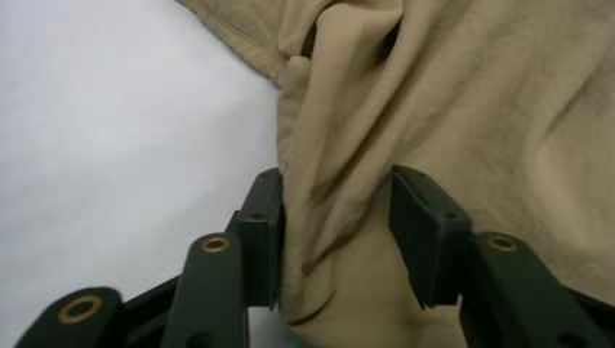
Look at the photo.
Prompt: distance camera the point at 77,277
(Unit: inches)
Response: 4.1 in

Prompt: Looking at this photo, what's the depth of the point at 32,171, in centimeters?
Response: 12.3 cm

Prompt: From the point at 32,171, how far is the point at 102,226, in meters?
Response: 0.040 m

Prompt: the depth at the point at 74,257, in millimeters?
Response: 108 mm

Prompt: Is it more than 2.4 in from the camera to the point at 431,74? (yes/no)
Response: yes

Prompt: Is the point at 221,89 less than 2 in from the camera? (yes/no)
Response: no

